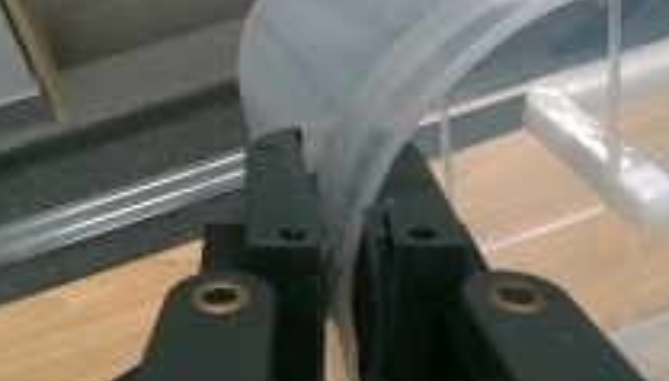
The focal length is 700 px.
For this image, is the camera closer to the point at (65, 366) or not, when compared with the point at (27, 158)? Yep.
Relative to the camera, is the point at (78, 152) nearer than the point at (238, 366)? Nope.
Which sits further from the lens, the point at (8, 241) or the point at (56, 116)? The point at (56, 116).
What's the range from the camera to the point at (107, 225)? 1.21 metres.
